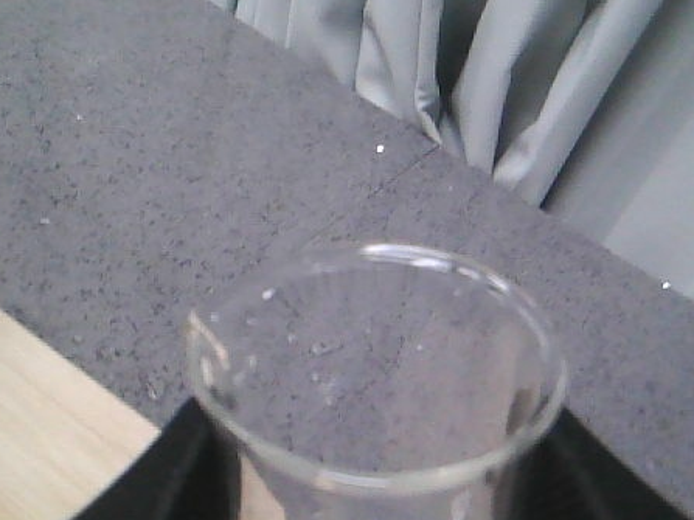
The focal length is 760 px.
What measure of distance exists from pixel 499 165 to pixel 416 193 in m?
0.080

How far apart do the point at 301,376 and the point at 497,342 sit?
0.051m

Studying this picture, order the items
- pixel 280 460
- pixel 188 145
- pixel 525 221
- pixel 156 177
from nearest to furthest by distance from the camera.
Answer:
pixel 280 460 < pixel 156 177 < pixel 188 145 < pixel 525 221

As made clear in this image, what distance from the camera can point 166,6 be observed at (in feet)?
1.909

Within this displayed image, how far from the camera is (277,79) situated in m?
0.555

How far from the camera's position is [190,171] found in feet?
1.464

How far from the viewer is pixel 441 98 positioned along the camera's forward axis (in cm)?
55.0

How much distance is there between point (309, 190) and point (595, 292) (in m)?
0.192

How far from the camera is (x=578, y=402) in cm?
40.2

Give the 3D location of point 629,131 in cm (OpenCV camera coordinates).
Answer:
(19.2, -8.7, 50.9)

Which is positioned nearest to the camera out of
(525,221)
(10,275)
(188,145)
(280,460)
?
(280,460)

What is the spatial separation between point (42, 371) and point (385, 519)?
0.718 ft

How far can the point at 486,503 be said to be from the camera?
112mm

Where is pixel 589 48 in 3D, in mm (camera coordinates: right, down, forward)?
(149, -130, 463)

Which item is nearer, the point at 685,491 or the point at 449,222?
the point at 685,491

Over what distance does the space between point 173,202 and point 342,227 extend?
0.098 meters

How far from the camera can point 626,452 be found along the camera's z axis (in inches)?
15.17

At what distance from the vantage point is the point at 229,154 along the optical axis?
471mm

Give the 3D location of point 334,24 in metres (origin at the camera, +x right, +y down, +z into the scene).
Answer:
(-0.009, -0.175, 0.562)

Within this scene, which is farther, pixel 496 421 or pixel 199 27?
pixel 199 27

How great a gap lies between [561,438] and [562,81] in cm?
42.3

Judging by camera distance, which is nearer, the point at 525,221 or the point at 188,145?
the point at 188,145

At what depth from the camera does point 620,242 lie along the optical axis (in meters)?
0.539
